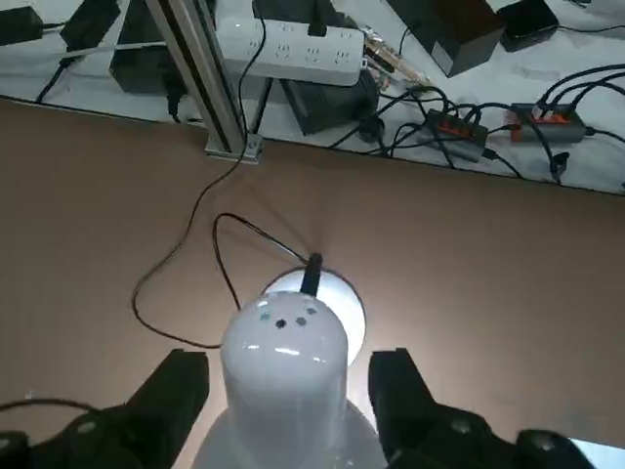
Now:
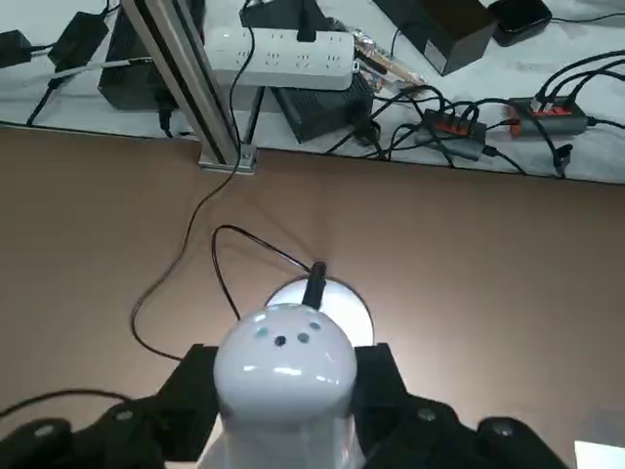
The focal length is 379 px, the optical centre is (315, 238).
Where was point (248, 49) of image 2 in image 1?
[259, 40]
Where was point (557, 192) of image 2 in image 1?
[551, 198]
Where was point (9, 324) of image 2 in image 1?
[13, 297]
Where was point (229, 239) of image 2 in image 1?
[230, 227]
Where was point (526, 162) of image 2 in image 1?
[524, 167]
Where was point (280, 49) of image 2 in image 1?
[291, 42]
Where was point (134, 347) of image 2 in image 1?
[135, 326]
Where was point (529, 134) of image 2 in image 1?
[529, 140]
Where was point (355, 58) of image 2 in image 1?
[364, 54]
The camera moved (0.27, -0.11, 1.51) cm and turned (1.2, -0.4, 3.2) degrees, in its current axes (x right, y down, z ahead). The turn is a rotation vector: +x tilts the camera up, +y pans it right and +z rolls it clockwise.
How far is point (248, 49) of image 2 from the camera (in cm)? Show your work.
Match in image 1: (259, 40)
Lens distortion: small
Without the rotation = (259, 40) rotated by (-1.2, 0.4, -3.2) degrees = (252, 54)
Parallax in y = 54 - 49 = 5 px, too small to triangulate
Depth by eye ≈ 52.5 cm
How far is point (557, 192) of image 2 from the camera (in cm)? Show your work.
Match in image 1: (551, 198)
Lens distortion: small
Without the rotation = (551, 198) rotated by (-1.2, 0.4, -3.2) degrees = (552, 193)
Parallax in x = 552 - 557 = -5 px, too small to triangulate
Depth by eye ≈ 51.2 cm
